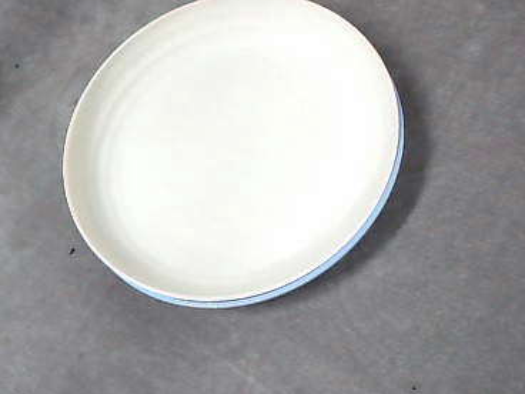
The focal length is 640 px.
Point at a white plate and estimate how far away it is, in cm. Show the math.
Pixel: (233, 150)
Edges: (112, 269), (353, 28)
Size in the image = sqrt((353 - 112)^2 + (269 - 28)^2) = 341 px
True size ≈ 19.9 cm
Distance from the camera = focal length * true size / size in the image = 640 * 19.9 / 341 = 37.3 cm
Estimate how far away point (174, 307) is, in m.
0.39
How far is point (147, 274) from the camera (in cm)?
38.0
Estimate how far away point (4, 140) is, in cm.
48.8
